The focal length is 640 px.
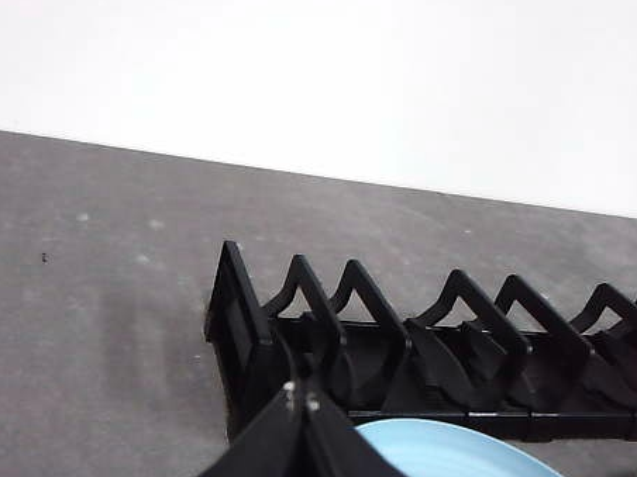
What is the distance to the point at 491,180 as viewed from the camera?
0.933m

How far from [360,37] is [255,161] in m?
0.193

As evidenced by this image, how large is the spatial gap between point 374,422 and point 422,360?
0.116m

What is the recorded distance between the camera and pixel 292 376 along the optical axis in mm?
398

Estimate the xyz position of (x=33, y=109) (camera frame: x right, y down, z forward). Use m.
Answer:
(-0.307, -0.139, 0.693)

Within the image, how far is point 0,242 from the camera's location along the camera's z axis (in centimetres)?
49.3

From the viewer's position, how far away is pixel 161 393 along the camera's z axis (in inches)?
15.37

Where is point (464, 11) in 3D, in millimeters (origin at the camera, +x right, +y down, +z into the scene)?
(177, -276, 807)

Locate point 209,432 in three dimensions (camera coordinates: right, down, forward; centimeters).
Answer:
(-6.5, 11.5, 37.2)

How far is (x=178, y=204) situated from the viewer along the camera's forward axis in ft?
2.115

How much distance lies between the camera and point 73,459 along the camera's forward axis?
0.328 metres

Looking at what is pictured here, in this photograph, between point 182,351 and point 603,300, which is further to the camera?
point 603,300

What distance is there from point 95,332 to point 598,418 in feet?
1.183

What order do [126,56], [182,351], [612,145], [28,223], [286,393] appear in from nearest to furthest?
[286,393] → [182,351] → [28,223] → [126,56] → [612,145]

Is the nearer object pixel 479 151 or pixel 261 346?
pixel 261 346

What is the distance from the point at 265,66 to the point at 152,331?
41.5 cm

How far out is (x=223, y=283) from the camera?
1.438 ft

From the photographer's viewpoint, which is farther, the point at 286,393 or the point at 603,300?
the point at 603,300

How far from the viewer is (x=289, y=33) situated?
29.59 inches

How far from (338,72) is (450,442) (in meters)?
0.521

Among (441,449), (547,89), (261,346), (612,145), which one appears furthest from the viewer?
(612,145)

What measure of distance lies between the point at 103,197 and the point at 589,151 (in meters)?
0.700

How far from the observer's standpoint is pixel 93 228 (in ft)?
1.815
